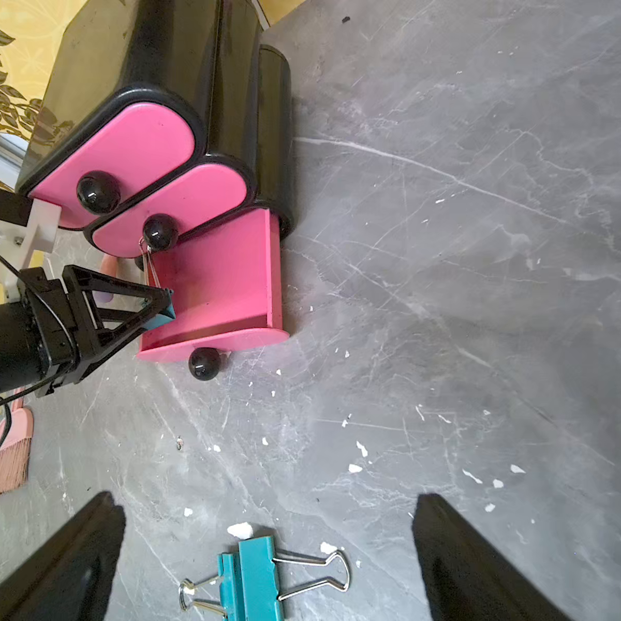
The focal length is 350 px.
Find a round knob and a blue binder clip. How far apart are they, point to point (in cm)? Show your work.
Round knob: at (97, 186), depth ≈ 26.0 cm
Blue binder clip: at (252, 598), depth ≈ 25.0 cm
Gap in the image plane ≈ 30.2 cm
Depth gap = 26.0 - 25.0 = 1.0 cm
Total distance = √(gap in the image plane² + depth gap²) = √(30.2² + 1.0²) = 30.2 cm
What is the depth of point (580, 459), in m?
0.19
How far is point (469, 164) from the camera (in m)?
0.27
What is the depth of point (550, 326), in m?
0.21
